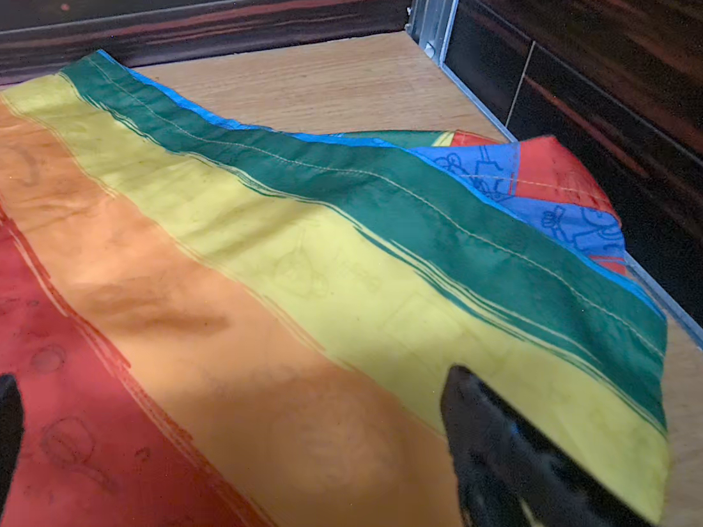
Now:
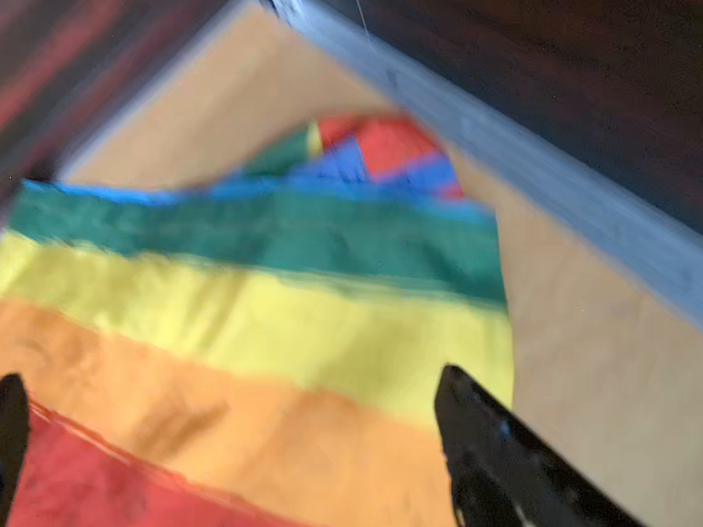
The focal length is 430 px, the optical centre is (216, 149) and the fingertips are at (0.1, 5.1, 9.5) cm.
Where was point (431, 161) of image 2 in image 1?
[602, 221]
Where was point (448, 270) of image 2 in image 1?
[591, 339]
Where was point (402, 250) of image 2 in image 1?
[532, 284]
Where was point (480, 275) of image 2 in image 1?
[634, 368]
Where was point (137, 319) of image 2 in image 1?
[153, 195]
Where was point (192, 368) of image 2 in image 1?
[197, 267]
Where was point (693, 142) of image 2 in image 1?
out of view
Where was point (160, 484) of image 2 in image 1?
[94, 353]
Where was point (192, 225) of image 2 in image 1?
[262, 151]
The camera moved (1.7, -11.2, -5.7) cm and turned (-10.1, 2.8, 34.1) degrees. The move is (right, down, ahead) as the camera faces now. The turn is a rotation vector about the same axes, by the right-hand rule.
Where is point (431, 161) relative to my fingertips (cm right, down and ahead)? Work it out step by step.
Match in image 1: (602, 221)
Lens distortion: small
Without the rotation = (602, 221) rotated by (10.1, -2.8, -34.1) degrees = (531, -72)
Disparity in y = -72 - 161 = -233 px
Pixels from centre = -72 - 149 = -221 px
Depth = (focal length * move down - pixels from centre * move ahead) / disparity = (430 * (-11.2) - (-221) * (-5.7)) / (-233) = (-4816 - 1259.7) / (-233) = -6075.7 / (-233) = 26.1 cm
Right of the camera = (x - centre x) * depth / focal length = (431 - 216) * 26.1 / 430 = 13.1 cm
Down from the camera = (y - centre y) * depth / focal length = (161 - 149) * 26.1 / 430 = 0.7 cm
Offset = (right, down, depth) - fingertips = (13.1, 0.7, 26.1) - (0.1, 5.1, 9.5) = (13.0, -4.4, 16.6) cm
Between the fingers? no
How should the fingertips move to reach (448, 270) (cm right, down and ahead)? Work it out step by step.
Match in image 1: (591, 339)
Lens distortion: small
Without the rotation = (591, 339) rotated by (10.1, -2.8, -34.1) degrees = (569, 35)
Disparity in y = 35 - 270 = -235 px
Pixels from centre = 35 - 149 = -114 px
Depth = (focal length * move down - pixels from centre * move ahead) / disparity = (430 * (-11.2) - (-114) * (-5.7)) / (-235) = (-4816 - 649.8) / (-235) = -5465.8 / (-235) = 23.3 cm
Right of the camera ~ 12.6 cm
Down from the camera ~ 6.1 cm
Offset = (right, down, depth) - fingertips = (12.6, 6.1, 23.3) - (0.1, 5.1, 9.5) = (12.5, 1.0, 13.8) cm
Between the fingers? no
